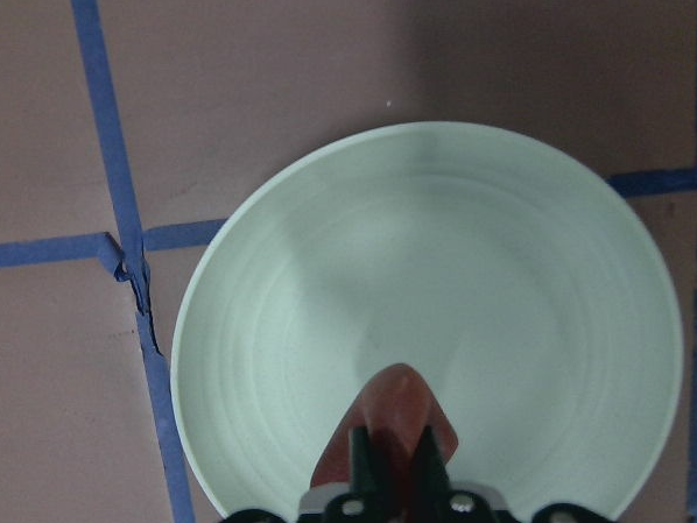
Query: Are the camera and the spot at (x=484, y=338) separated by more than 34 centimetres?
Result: nope
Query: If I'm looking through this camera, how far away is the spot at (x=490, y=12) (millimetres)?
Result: 210 millimetres from the camera.
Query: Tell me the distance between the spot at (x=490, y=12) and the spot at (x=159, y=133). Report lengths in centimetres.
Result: About 13.8 centimetres apart.
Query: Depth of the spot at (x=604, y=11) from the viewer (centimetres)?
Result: Around 20.9 centimetres.
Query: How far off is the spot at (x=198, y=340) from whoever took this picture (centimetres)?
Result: Around 21.5 centimetres.
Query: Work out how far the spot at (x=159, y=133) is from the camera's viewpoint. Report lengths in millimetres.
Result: I'd estimate 218 millimetres.
